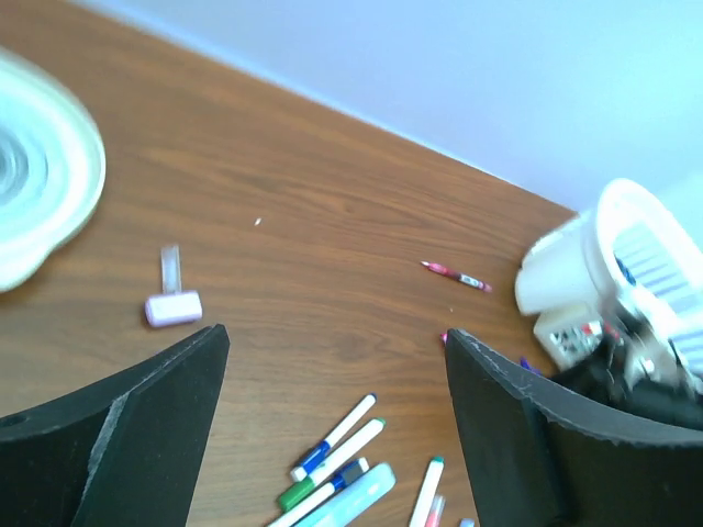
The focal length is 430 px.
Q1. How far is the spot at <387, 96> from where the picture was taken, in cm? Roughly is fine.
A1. 58

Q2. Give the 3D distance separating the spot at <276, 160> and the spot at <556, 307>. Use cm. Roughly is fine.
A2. 41

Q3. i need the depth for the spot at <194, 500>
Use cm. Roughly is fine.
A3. 31

